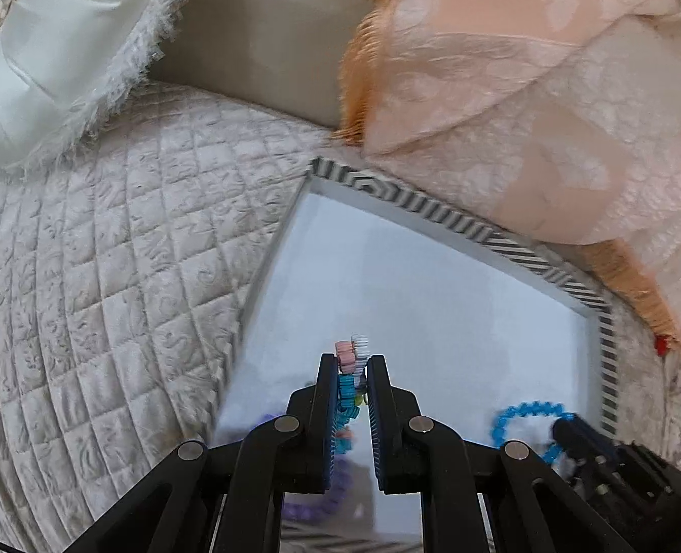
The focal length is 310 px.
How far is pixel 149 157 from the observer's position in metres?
0.221

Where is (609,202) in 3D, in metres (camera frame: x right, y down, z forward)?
(0.247, -0.073, 0.203)

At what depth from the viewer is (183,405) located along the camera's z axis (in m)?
0.155

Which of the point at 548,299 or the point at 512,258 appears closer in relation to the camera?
the point at 512,258

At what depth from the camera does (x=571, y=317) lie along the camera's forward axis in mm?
261

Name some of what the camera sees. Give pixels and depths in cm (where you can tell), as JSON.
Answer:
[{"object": "quilted bed cover", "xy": [101, 264], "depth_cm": 17.4}, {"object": "multicoloured bead bracelet", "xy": [352, 365]}, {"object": "peach blanket", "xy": [532, 112], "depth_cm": 20.3}, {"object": "white tray", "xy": [436, 274], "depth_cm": 23.2}]

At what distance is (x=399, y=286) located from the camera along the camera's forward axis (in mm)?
219

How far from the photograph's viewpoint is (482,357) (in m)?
0.213

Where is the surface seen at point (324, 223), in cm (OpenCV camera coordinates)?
(-1.2, -3.9, 22.5)

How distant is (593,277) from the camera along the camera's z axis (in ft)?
0.982

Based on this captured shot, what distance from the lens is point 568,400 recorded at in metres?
0.218

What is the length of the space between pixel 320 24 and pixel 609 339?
417mm

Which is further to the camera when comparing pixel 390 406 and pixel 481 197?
pixel 481 197

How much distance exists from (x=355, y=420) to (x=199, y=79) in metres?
0.379

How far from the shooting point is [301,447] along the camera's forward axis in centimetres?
6.9

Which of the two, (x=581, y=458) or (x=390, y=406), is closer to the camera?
(x=390, y=406)

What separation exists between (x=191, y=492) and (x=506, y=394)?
229 millimetres

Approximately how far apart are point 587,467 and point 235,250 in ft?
0.897
